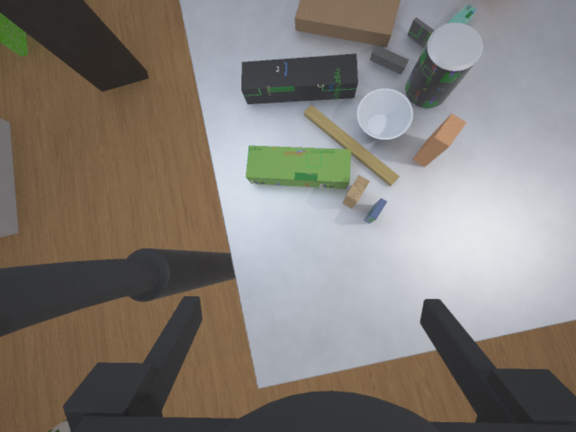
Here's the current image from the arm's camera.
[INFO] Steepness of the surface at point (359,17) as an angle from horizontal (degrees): 0 deg
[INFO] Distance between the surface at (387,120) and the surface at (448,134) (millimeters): 127 millimetres
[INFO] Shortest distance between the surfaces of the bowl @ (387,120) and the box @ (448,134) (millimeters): 36 millimetres
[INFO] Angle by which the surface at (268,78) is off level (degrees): 0 deg
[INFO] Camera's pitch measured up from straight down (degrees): 10 deg
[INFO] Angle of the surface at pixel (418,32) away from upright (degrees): 0 deg
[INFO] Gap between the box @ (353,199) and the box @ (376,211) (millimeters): 26 millimetres
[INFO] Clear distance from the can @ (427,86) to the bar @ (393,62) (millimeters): 15 millimetres
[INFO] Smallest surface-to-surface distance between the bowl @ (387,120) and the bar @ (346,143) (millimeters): 21 millimetres
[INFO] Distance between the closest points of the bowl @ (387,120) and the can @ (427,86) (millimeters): 23 millimetres
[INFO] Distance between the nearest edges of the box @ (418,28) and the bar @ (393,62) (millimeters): 49 millimetres
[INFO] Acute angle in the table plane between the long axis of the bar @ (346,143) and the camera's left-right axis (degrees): 43 deg
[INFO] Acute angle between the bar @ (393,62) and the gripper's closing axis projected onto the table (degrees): 31 deg
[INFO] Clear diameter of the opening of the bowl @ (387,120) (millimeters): 82 millimetres
